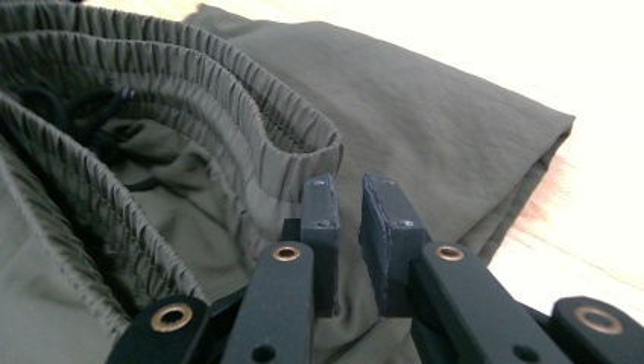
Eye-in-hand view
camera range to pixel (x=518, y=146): 15 cm
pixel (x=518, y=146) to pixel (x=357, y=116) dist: 8 cm
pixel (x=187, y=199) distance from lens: 18 cm
